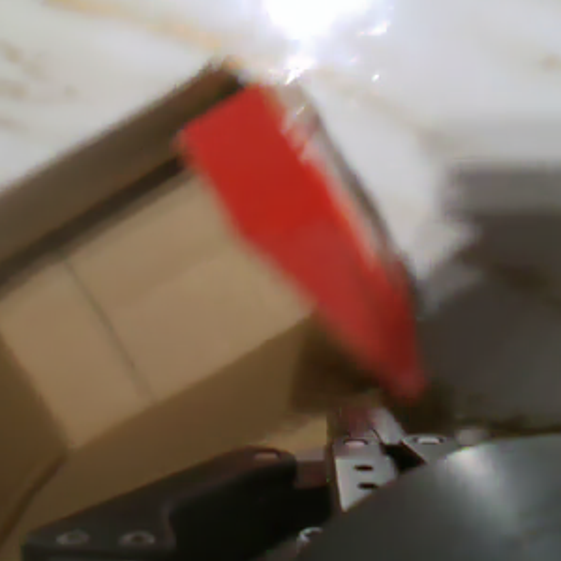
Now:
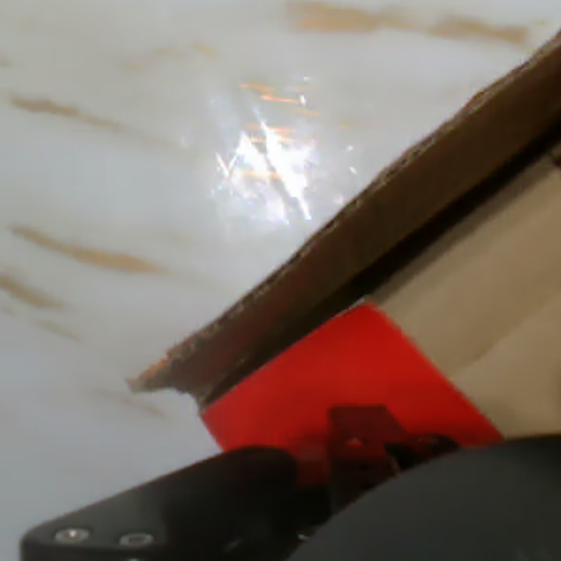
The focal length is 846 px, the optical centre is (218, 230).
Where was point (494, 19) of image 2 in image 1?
[200, 32]
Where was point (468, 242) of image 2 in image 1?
[145, 211]
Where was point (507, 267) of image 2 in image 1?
[170, 234]
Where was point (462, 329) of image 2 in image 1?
[129, 273]
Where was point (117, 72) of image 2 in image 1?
out of view
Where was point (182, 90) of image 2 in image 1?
out of view
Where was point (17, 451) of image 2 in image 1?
out of view
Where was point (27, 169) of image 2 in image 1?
out of view
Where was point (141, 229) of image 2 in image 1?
out of view
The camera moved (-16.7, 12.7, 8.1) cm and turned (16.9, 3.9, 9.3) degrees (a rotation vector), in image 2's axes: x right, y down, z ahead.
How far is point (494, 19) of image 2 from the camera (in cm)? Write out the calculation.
Same point in image 1: (200, 32)
Lens distortion: small
Corrected for the turn = (200, 32) rotated by (-16.9, -3.9, -9.3) degrees = (132, 294)
Shift in x = 132 − 494 = -362 px
Pixels from centre = 132 − 218 = -86 px
Depth = (focal length × move right − pixels from centre × move ahead) / shift = (846 × (-16.7) − (-86) × 8.1) / (-362) = (-14128.2 − (-696.6)) / (-362) = -13431.6 / (-362) = 37.1 cm
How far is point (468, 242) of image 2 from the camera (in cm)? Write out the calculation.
Same point in image 1: (145, 211)
Lens distortion: small
Corrected for the turn = (145, 211) rotated by (-16.9, -3.9, -9.3) degrees = (101, 484)
Shift in x = 101 − 468 = -367 px
Pixels from centre = 101 − 218 = -117 px
Depth = (focal length × move right − pixels from centre × move ahead) / shift = (846 × (-16.7) − (-117) × 8.1) / (-367) = (-14128.2 − (-947.7)) / (-367) = -13180.5 / (-367) = 35.9 cm
